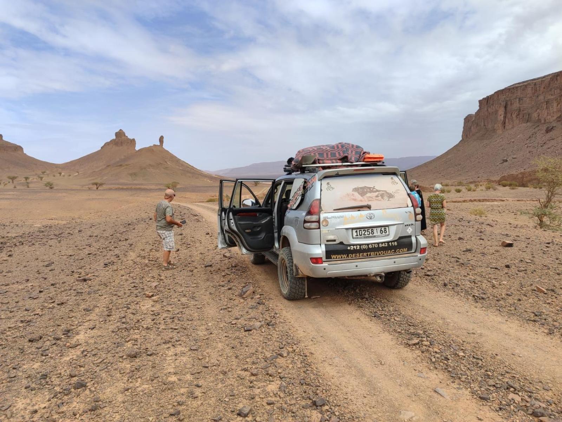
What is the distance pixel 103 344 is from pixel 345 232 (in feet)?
10.2

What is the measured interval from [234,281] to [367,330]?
2973 millimetres

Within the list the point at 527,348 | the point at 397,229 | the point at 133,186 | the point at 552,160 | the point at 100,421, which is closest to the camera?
the point at 100,421

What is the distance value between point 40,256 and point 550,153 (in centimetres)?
7577

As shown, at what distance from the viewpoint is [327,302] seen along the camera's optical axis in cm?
527

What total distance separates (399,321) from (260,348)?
5.78 feet

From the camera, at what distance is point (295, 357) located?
370 cm

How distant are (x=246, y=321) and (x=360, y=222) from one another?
1911 millimetres

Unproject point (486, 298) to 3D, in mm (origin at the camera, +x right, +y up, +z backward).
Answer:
(2902, -1227, -5227)

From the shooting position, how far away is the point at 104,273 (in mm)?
7375

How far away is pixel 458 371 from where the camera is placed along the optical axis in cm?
336

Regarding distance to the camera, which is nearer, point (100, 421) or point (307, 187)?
point (100, 421)

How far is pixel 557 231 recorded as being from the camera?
1151cm

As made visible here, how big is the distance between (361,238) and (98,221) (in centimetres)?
1606

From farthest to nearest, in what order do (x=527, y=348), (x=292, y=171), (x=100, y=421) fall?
(x=292, y=171) → (x=527, y=348) → (x=100, y=421)

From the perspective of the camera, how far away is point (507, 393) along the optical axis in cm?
303

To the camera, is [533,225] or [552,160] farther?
[552,160]

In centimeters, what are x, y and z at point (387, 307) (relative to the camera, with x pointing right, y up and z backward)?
(142, -129, -496)

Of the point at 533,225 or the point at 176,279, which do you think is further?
the point at 533,225

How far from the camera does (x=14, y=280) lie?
700 centimetres

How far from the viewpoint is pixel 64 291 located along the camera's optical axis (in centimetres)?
617

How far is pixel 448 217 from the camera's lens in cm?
1433

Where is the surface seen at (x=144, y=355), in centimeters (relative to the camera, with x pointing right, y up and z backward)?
(-140, -148, -380)
